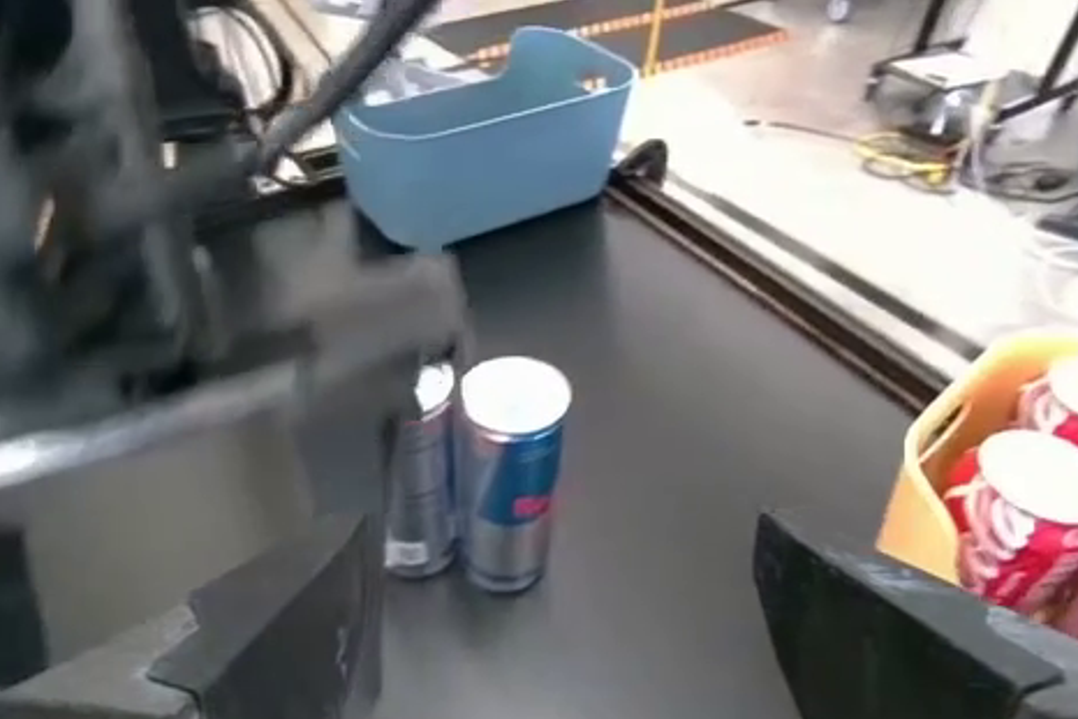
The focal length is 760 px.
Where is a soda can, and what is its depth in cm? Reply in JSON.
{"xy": [517, 389], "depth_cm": 36.8}
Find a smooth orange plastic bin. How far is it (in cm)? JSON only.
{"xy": [970, 412], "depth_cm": 41.4}
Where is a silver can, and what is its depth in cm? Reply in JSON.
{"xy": [419, 514], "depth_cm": 41.0}
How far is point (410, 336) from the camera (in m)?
0.165
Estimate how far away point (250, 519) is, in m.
0.484
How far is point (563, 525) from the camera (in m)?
0.481
